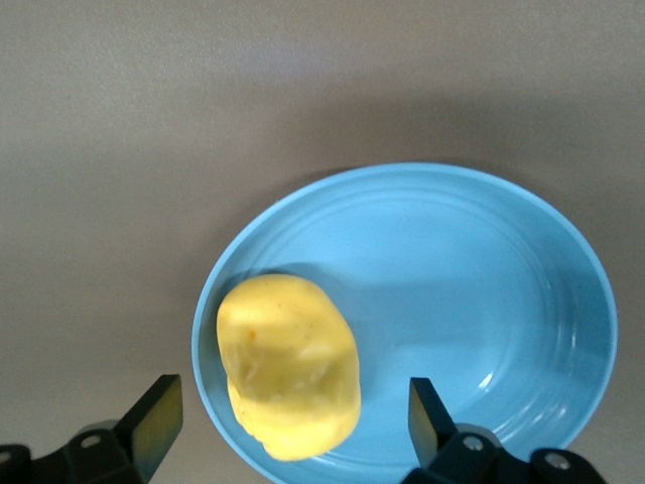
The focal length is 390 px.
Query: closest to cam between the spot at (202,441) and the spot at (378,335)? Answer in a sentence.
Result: Of the spot at (378,335) and the spot at (202,441), the one nearer the lens is the spot at (378,335).
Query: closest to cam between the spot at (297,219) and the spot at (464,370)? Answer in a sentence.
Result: Of the spot at (464,370) and the spot at (297,219), the one nearer the lens is the spot at (297,219).
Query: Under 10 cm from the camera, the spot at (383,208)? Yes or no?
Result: No
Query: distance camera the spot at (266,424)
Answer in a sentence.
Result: The spot at (266,424) is at a depth of 16.4 cm.
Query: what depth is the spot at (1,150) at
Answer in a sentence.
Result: The camera's distance to the spot at (1,150) comes out to 18.0 cm.
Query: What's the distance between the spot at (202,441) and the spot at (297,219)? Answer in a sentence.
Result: The real-world distance between the spot at (202,441) and the spot at (297,219) is approximately 15.7 cm.
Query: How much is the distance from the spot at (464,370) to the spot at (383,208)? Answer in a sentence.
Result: The distance of the spot at (464,370) from the spot at (383,208) is about 10.0 cm.
